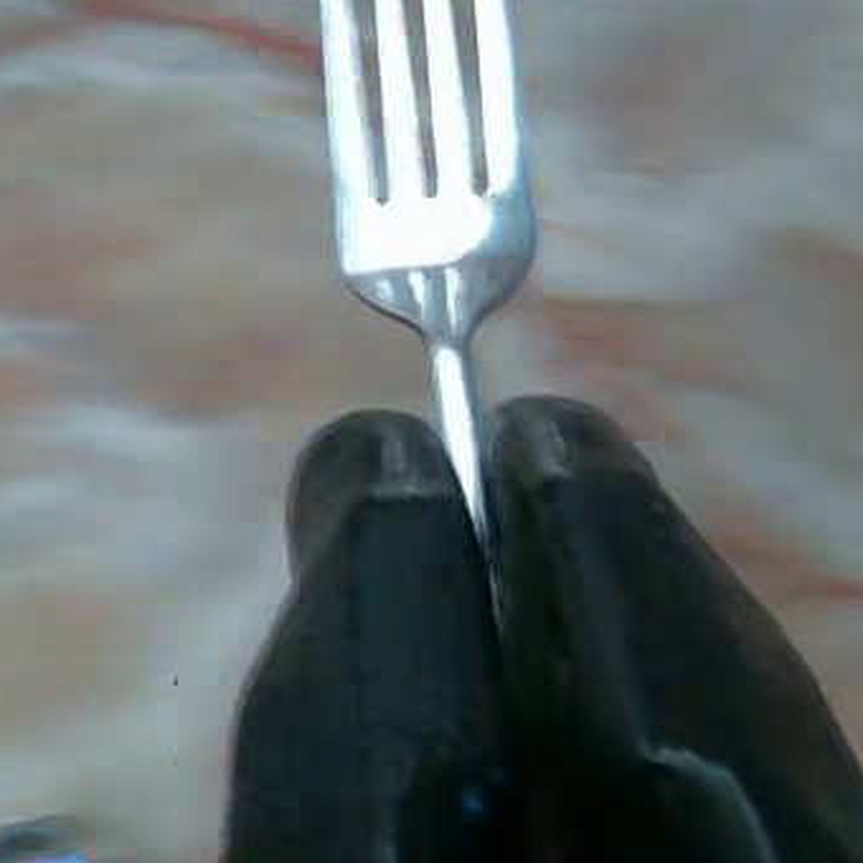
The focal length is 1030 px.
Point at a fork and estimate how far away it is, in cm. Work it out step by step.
Pixel: (437, 252)
Opposite edges: (338, 236), (533, 221)
Apparent size = sqrt((533 - 338)^2 + (236 - 221)^2) = 196 px
Real size: about 2.2 cm
Depth = focal length * real size / apparent size = 1030 * 2.2 / 196 = 11.6 cm
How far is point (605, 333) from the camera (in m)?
0.213
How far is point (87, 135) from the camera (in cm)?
30.6
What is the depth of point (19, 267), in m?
0.256
